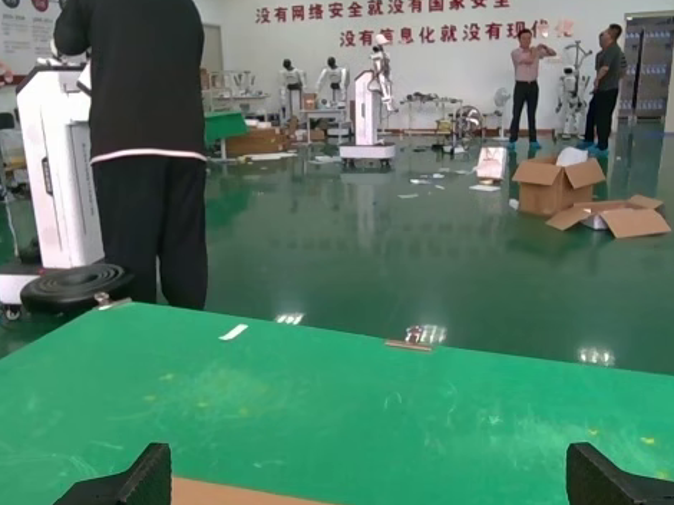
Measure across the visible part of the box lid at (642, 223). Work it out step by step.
True size ≈ 35.0 cm
Opposite edges: (607, 223), (666, 223)
Size in the image = 666 − 607 = 59 px
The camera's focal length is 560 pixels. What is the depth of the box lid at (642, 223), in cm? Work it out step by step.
Distance from the camera = focal length × true size ÷ size in the image = 560 × 35.0 ÷ 59 = 332.2 cm
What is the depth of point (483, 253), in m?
3.227
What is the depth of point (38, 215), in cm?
272.3
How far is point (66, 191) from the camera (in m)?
2.596
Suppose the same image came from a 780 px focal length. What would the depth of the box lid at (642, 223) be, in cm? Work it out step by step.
Distance from the camera = focal length × true size ÷ size in the image = 780 × 35.0 ÷ 59 = 462.7 cm
